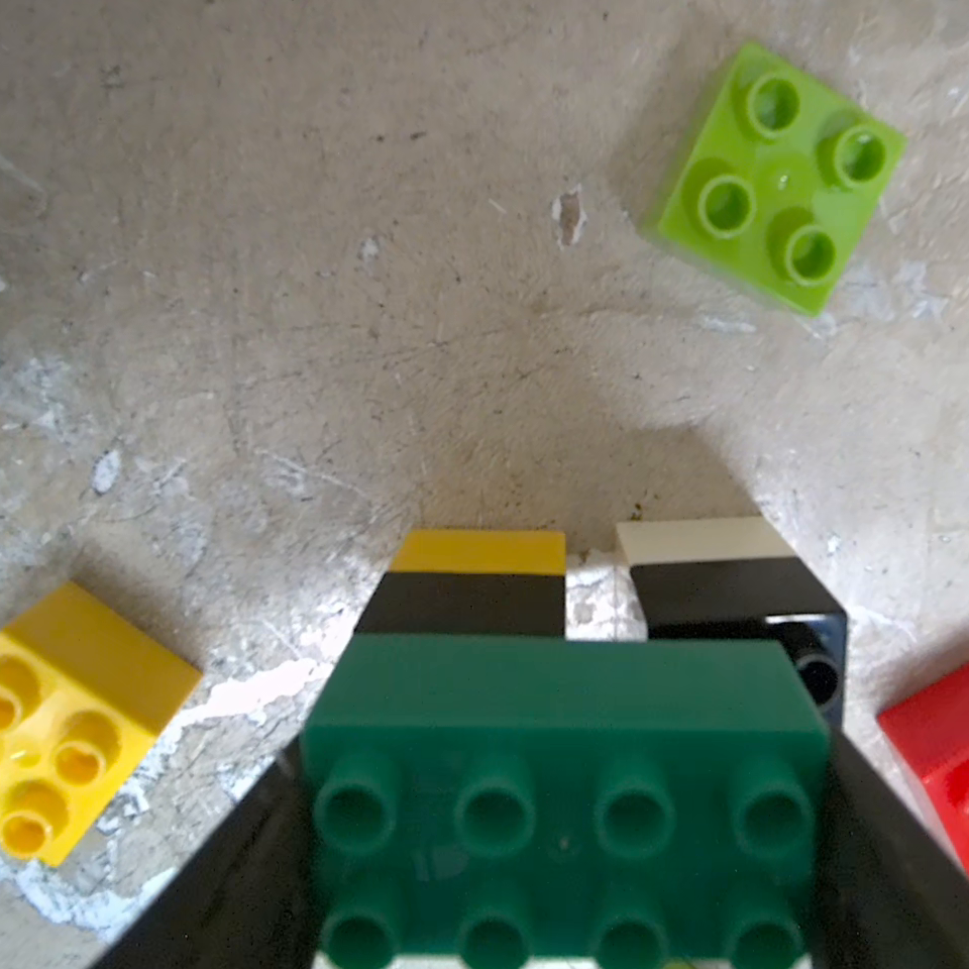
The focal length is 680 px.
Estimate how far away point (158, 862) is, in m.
0.147
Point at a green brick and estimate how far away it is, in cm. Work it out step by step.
Location: (565, 796)
Edge pixels: (314, 803), (815, 812)
Size in the image = √((815 - 314)² + (812 - 803)²) = 501 px
Physical size ≈ 5.8 cm
Depth = focal length × physical size / size in the image = 680 × 5.8 / 501 = 7.9 cm
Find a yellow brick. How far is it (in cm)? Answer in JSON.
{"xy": [54, 717], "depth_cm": 12.0}
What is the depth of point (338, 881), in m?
0.082
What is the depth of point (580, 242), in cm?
13.0
